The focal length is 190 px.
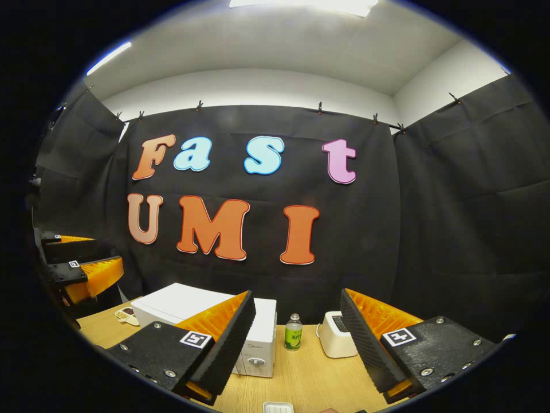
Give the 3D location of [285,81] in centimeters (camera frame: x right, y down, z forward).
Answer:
(5.6, -140.5, 139.0)

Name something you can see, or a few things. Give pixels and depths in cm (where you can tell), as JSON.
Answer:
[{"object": "microwave oven", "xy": [179, 307], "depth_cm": 40.1}, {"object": "small green bottle", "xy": [292, 335], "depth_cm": 45.9}, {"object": "table", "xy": [317, 378]}, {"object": "small packet", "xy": [126, 315]}, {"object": "white food tray", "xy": [278, 406]}, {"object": "white toaster", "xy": [335, 342], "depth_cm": 37.6}]

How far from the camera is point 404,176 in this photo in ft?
2.715

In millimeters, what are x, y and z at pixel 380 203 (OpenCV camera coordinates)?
(519, -17, 794)

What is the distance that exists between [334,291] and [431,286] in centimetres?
46.9

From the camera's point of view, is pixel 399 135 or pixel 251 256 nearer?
pixel 251 256

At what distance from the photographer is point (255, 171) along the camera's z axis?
818 millimetres

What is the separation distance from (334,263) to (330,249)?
7.4 cm

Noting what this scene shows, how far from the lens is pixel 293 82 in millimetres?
1394

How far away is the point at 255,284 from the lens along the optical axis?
0.733m

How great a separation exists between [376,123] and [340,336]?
1291 millimetres

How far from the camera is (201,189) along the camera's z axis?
80.5 cm

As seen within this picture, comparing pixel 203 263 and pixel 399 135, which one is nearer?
pixel 203 263

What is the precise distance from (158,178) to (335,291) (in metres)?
1.075

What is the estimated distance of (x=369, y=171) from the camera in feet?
2.739

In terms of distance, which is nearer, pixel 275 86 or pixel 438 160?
pixel 438 160

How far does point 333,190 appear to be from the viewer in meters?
0.807

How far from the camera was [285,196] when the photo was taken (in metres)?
0.795
